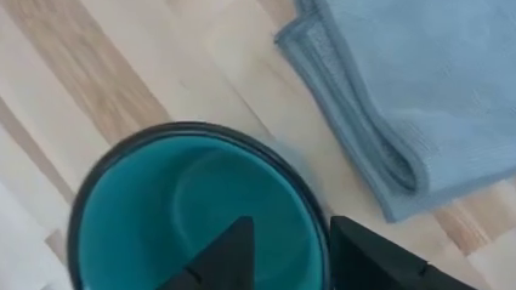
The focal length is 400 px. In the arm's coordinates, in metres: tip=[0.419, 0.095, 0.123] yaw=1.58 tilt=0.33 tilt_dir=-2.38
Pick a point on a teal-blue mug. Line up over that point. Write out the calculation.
Teal-blue mug: pixel (188, 176)
Going straight down, the gripper lands at: (305, 202)
Error right in the picture ≈ -0.081 m
Error up in the picture ≈ -0.007 m, after correcting for the viewing angle (in raw pixels, the point is above the landing spot)
Picture right, in the arm's axes = (cos(yaw), sin(yaw)) = (cos(1.58), sin(1.58)) = (-0.009, 1.000)
Picture up, in the arm's axes = (-sin(yaw), cos(yaw)) = (-1.000, -0.009)
Move = error right · picture right + error up · picture up = -0.081 · (-0.009, 1.000) + (-0.007) · (-1.000, -0.009) = (0.008, -0.081) m
New position = tip + move = (0.419, 0.095) + (0.008, -0.081) = (0.427, 0.014) m
Length of the move = √(0.008² + (-0.081)²) = 0.081 m
Lined up to begin with (within 0.02 m)? 0.081 ≥ 0.02, so no
